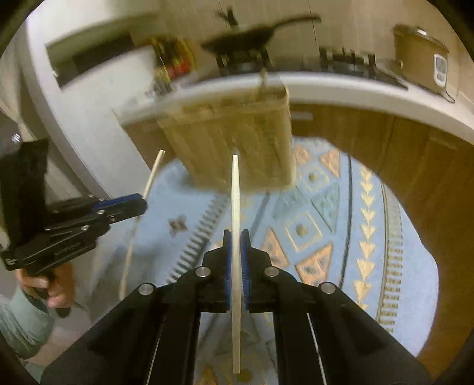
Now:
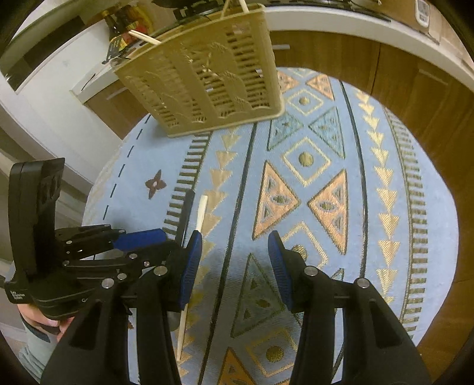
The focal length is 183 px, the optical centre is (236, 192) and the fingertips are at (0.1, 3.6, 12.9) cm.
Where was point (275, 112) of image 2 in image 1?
[286, 184]
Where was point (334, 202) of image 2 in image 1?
[317, 268]
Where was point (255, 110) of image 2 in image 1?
[269, 180]
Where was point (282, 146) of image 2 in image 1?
[285, 216]
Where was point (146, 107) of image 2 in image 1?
[181, 159]
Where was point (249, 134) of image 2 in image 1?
[261, 201]
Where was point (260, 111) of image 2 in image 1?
[274, 182]
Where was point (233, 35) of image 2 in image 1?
[259, 120]
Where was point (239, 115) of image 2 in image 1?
[256, 183]
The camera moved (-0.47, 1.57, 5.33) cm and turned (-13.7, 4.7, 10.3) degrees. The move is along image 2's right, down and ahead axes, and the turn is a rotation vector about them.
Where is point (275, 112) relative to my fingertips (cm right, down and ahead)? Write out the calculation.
In image 1: (286, 184)
Lens distortion: too large to triangulate
Estimated depth ~ 21.6 cm
Right of the camera ~ 5.1 cm
Down from the camera ~ -10.4 cm
Offset = (right, down, depth) - fingertips = (5.1, -10.4, 21.6) - (0.1, 3.6, 12.9) = (5.0, -14.0, 8.7) cm
Would the fingertips close on that exact spot? no
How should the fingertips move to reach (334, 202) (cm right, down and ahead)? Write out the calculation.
In image 1: (317, 268)
Lens distortion: too large to triangulate
Estimated depth ~ 16.1 cm
Right of the camera ~ 9.7 cm
Down from the camera ~ 1.0 cm
Offset = (right, down, depth) - fingertips = (9.7, 1.0, 16.1) - (0.1, 3.6, 12.9) = (9.6, -2.6, 3.2) cm
Would the fingertips close on that exact spot? no
